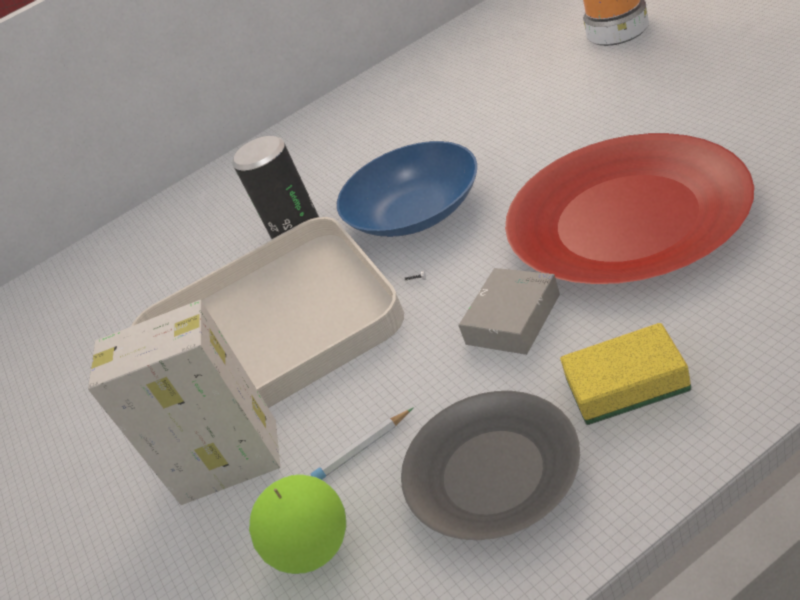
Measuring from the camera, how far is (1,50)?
110.4 cm

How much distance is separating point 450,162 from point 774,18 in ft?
1.504

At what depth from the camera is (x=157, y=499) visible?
81.6 centimetres

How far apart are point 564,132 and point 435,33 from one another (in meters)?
0.431

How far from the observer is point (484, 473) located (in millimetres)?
712

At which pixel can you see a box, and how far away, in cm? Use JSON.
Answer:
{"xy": [510, 310], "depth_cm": 81.2}

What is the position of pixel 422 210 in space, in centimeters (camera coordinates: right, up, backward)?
(2.7, 10.6, -102.6)

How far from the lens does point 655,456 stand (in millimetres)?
676

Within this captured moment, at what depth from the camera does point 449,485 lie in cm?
71.4

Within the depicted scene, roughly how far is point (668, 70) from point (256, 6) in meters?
0.580

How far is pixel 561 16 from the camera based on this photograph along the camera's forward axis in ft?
4.267

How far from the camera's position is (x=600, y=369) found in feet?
2.363

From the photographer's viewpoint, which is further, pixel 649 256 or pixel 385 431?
pixel 649 256

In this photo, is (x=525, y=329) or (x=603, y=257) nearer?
(x=525, y=329)

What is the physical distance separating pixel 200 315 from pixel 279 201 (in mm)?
324

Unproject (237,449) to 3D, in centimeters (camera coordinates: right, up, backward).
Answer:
(-14.4, -13.2, -77.0)

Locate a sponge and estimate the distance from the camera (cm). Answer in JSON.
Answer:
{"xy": [626, 373], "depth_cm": 70.8}

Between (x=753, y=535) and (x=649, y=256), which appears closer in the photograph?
(x=753, y=535)

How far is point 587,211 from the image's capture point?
925mm
